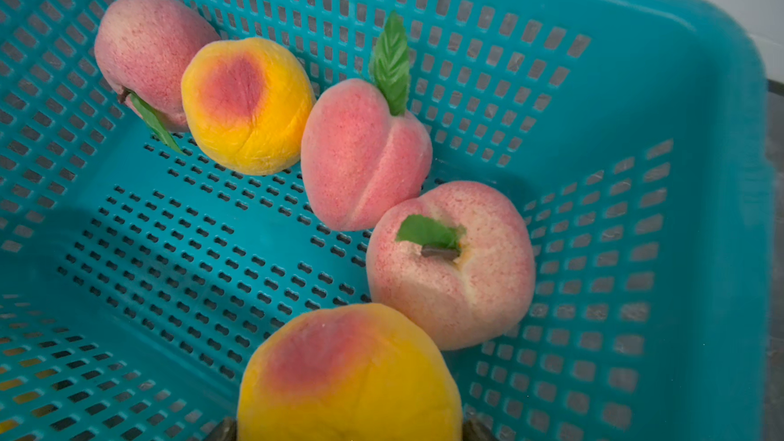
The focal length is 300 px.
Question: In the wrist view, how should the gripper be shifted to sit in line with the turquoise perforated plastic basket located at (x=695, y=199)?
(1) 110 millimetres left; 54 millimetres up
(2) 110 millimetres right; 54 millimetres up
(3) 110 millimetres right; 54 millimetres down
(4) 110 millimetres left; 54 millimetres down
Answer: (2) 110 millimetres right; 54 millimetres up

Question: Would a 16 millimetres advance of the TCP along its approach vector fall short of the turquoise perforated plastic basket?
(1) Yes
(2) No
Answer: (1) Yes

Question: I need the distance between the fingertips and the round yellow-orange red-blushed toy peach.
(1) 21 millimetres
(2) 10 millimetres
Answer: (1) 21 millimetres

